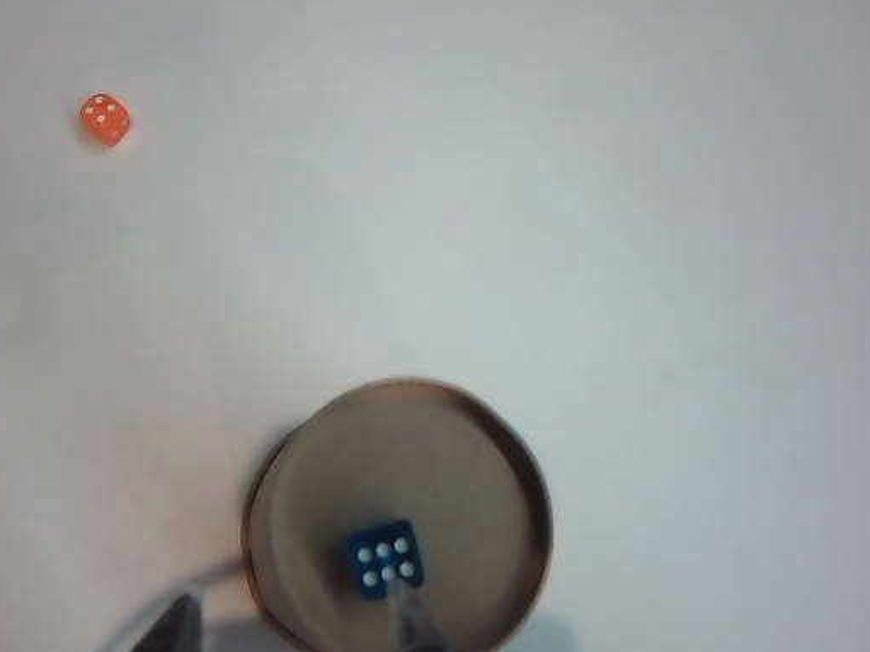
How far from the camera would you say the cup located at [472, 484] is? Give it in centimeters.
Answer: 14.4cm
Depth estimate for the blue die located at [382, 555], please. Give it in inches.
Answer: 5.2in
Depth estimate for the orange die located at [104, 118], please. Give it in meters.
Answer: 0.249m
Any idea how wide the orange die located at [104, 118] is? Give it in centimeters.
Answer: 1.6cm
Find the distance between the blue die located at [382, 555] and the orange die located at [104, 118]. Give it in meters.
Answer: 0.176m
